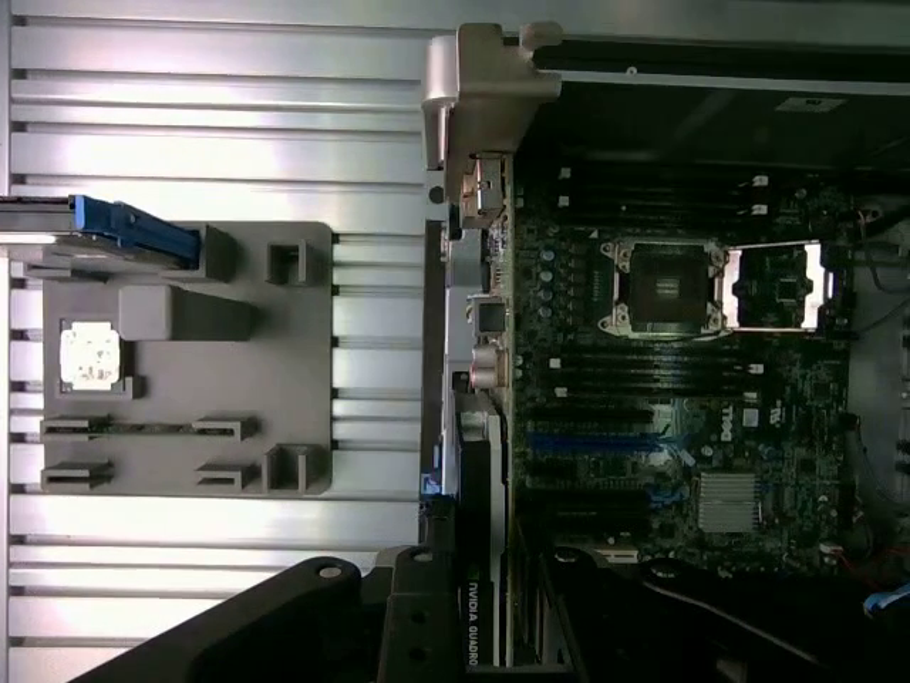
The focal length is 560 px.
The range from the camera to the CPU socket at column 668, row 281 is 41.5 cm.
The real-world width of the CPU socket at column 668, row 281 is close to 8.0 cm.
